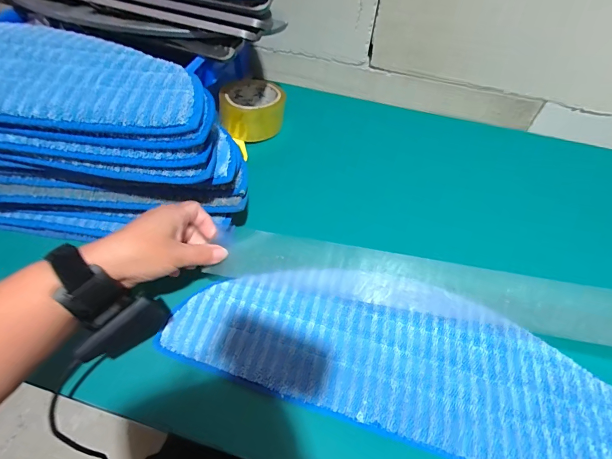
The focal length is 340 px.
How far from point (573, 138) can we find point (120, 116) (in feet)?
2.29

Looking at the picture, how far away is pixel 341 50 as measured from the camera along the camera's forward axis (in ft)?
1.95

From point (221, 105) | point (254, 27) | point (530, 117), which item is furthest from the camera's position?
point (530, 117)

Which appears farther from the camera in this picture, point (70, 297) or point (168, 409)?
point (168, 409)

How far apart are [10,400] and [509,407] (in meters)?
1.20

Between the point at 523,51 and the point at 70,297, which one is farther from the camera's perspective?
the point at 523,51

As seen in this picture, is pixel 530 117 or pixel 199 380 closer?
pixel 199 380

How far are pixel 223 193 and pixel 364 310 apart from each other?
0.681 ft

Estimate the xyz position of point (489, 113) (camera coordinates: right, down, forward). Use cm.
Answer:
(32.9, -20.7, 61.1)

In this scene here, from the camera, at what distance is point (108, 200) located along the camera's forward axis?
38.7 cm

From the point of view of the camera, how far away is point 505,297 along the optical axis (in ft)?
1.04

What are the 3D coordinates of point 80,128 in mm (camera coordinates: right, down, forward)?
(-206, -92, 311)

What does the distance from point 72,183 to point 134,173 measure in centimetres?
10.3

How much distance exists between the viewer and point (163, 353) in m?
0.34

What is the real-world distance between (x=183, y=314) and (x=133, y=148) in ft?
0.58

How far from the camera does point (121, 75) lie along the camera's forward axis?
1.093 feet

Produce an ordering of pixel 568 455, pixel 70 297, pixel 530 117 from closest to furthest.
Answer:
1. pixel 70 297
2. pixel 568 455
3. pixel 530 117

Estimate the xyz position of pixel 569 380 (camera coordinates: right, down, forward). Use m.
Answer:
(0.263, 0.151, 0.339)

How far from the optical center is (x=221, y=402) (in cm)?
33.8

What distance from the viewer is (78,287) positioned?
25.2cm

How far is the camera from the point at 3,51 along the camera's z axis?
34.7 centimetres

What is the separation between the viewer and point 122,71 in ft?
1.11

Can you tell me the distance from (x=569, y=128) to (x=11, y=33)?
0.81 m
